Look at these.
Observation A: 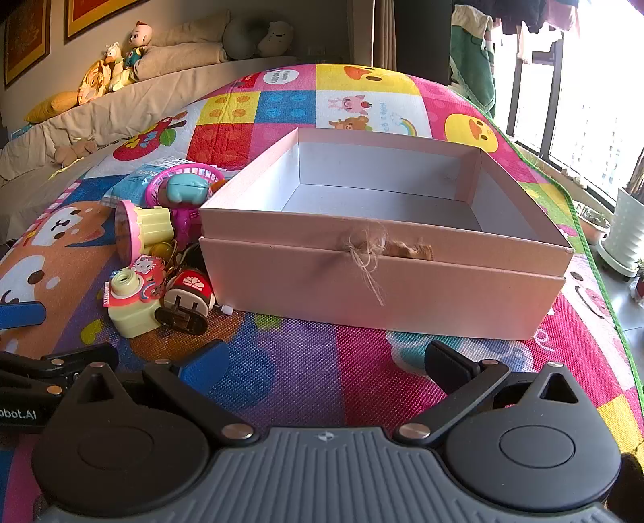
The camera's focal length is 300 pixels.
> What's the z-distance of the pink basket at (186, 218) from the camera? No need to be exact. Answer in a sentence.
That's 22cm.
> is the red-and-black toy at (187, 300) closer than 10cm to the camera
no
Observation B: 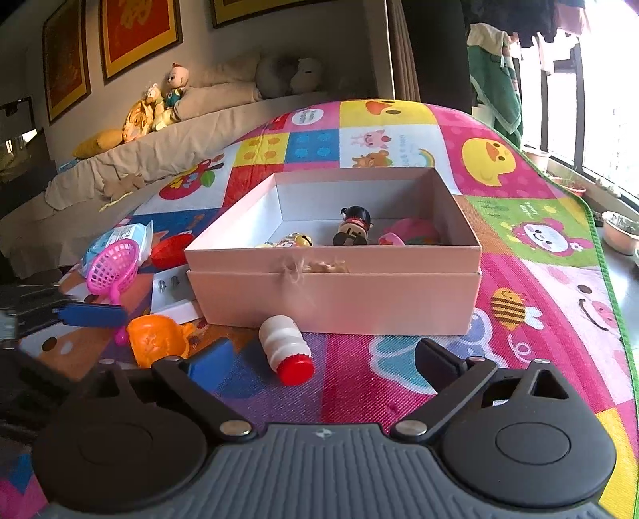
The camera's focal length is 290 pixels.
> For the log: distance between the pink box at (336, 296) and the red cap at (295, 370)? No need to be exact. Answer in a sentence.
The distance is about 5cm.
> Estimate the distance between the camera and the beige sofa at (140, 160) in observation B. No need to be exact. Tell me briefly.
Depth: 133cm.
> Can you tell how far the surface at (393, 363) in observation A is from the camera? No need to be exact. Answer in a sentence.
It's about 15cm away.
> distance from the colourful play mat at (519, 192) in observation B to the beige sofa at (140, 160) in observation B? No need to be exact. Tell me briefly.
Just about 169cm.
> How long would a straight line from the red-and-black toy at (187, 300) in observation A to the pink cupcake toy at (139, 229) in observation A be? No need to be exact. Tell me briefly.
Just about 8cm.
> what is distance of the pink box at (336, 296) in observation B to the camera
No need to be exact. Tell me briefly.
Estimated at 18cm.
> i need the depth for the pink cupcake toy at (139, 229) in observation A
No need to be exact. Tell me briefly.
About 18cm.
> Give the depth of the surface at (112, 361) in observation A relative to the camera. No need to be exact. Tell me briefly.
10cm or so.
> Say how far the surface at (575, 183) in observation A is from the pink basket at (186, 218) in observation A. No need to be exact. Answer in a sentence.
I get 240cm.
